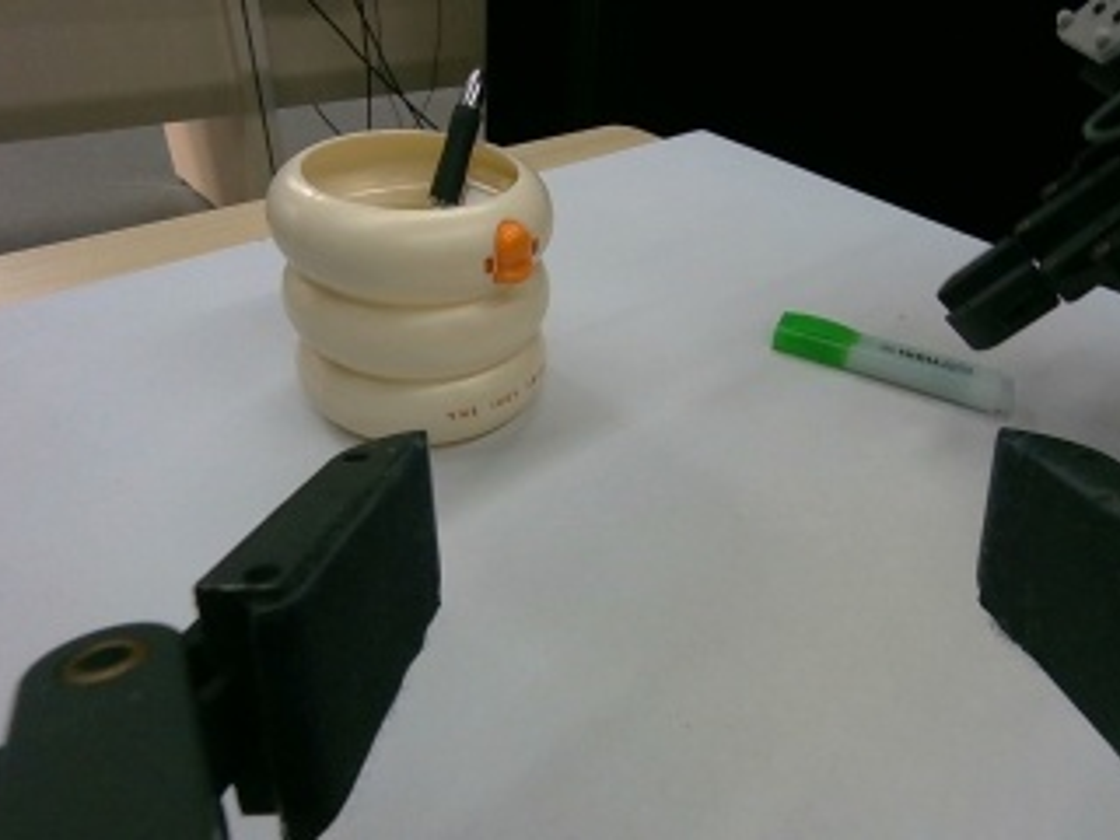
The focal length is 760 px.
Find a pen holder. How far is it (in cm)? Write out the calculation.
Pixel: (418, 278)
Opposite edges: (285, 287), (547, 287)
Size in the image = 547 - 285 = 262 px
Physical size ~ 9.6 cm
Depth = focal length * physical size / size in the image = 760 * 9.6 / 262 = 27.8 cm
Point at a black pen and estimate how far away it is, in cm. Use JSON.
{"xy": [446, 187], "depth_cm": 28.7}
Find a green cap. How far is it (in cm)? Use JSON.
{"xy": [817, 341], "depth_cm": 38.4}
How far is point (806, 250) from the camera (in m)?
0.504
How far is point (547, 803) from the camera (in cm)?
20.2
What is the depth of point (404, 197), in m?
0.312
